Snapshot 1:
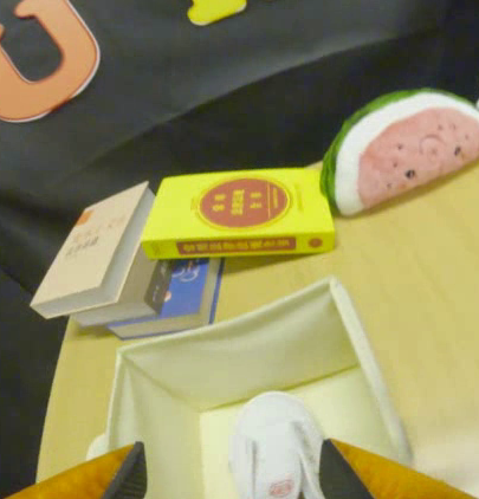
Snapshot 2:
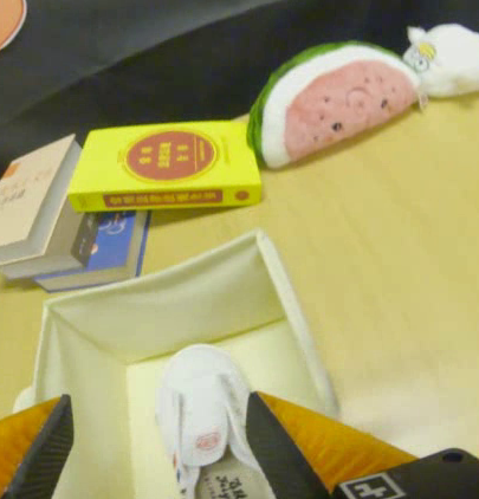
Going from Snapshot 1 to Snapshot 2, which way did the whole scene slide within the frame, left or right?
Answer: left
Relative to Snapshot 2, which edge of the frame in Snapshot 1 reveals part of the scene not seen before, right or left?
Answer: left
